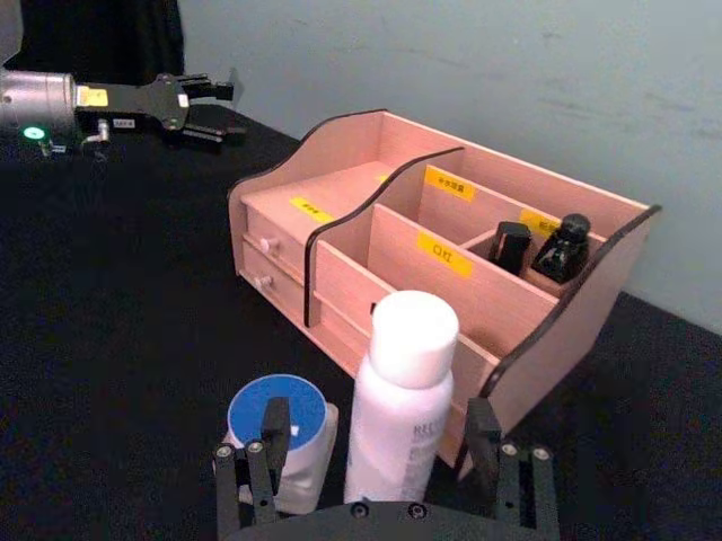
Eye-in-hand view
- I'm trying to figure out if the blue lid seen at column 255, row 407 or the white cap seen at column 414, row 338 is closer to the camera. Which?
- The white cap
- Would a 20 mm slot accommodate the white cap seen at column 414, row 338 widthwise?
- Nope
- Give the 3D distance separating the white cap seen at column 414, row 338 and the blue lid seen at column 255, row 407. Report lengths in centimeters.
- About 11.8 cm
